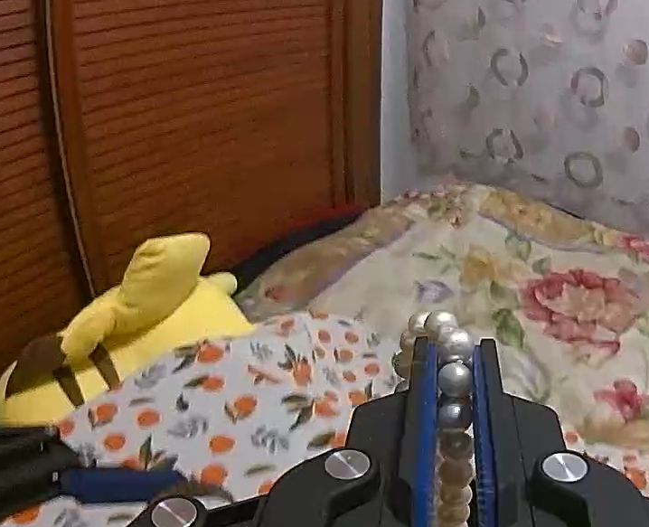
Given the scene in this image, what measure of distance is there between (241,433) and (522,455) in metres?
0.393

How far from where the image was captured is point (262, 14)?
3.491 ft

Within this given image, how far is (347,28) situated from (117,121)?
24.73 inches

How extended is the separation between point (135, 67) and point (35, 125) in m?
0.200

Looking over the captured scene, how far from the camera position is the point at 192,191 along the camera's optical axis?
1.067 meters

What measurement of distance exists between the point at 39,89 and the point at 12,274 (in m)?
0.300

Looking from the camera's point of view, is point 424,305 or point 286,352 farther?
point 424,305

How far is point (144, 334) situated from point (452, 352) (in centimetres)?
66.1

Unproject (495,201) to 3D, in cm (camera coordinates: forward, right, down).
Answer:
(139.0, 44.1, -16.1)

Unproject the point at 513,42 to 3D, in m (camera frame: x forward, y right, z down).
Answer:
(1.888, 0.688, -0.831)

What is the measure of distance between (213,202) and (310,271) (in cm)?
24.1

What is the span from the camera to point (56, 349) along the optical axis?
608 millimetres

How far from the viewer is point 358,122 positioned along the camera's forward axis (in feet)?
4.854

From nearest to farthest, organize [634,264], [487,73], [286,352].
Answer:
1. [286,352]
2. [634,264]
3. [487,73]

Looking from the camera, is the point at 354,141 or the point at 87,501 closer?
the point at 87,501

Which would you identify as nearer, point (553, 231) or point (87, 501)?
point (87, 501)

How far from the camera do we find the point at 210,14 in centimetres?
96.4

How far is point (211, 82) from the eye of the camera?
1.022 metres

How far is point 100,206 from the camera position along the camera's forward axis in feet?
2.986

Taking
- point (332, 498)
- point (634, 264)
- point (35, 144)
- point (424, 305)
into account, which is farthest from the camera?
point (634, 264)

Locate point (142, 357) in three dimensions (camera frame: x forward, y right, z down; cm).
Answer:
(69.7, -24.2, 12.3)

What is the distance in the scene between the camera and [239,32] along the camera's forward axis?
1036 millimetres

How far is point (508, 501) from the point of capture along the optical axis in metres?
0.073
